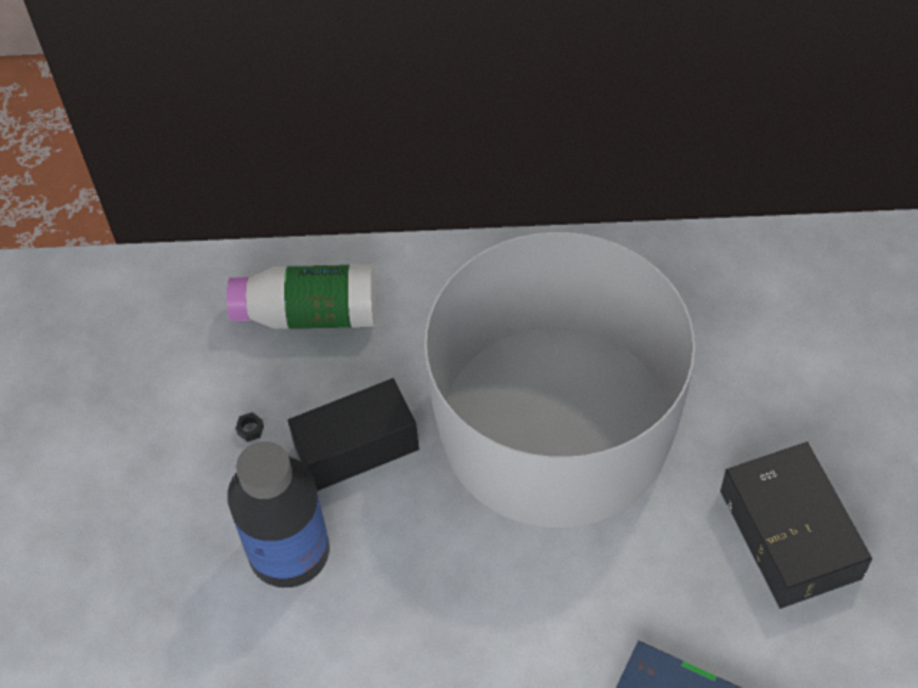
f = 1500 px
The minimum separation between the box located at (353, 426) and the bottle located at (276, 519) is 1.6 cm.
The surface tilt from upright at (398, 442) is 0 degrees.
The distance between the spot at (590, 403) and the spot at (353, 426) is 15.9 cm.
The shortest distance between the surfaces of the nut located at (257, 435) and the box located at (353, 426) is 2.3 cm.
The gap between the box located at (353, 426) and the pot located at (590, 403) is 1.2 cm.
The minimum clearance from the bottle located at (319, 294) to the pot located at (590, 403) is 6.1 cm.
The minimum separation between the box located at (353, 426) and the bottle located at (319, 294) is 5.6 cm.
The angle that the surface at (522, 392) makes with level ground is 0 degrees.
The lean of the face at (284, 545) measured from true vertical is 0 degrees.
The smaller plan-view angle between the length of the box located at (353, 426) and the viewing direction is 69 degrees.
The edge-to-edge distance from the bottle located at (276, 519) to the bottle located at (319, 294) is 13.0 cm.
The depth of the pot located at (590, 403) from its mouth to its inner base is 9.9 cm.
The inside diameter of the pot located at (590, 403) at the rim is 15.8 cm.
